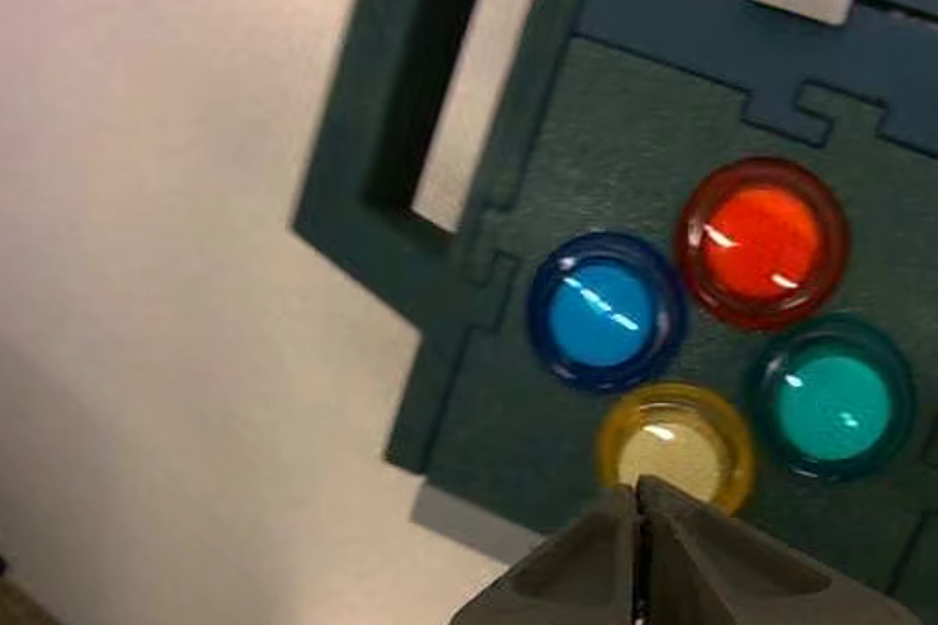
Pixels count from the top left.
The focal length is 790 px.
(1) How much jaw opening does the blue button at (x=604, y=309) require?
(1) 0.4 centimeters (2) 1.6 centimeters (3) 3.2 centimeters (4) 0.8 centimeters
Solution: 3
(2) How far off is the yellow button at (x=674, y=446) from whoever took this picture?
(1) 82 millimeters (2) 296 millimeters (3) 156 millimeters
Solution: 3
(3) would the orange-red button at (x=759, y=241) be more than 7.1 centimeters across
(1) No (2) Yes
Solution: 1
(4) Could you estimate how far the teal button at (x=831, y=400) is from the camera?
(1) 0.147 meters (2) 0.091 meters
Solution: 1
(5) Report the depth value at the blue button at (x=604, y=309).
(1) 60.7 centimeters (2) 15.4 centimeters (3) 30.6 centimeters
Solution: 2
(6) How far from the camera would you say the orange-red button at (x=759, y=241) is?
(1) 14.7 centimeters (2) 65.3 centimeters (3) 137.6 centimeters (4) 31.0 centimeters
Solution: 1
